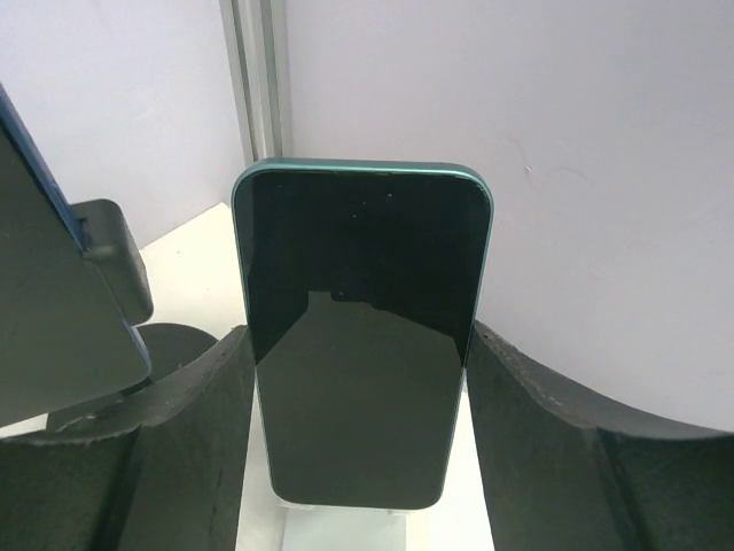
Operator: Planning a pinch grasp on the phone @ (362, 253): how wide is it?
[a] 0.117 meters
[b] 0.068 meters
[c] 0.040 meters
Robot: [b] 0.068 meters
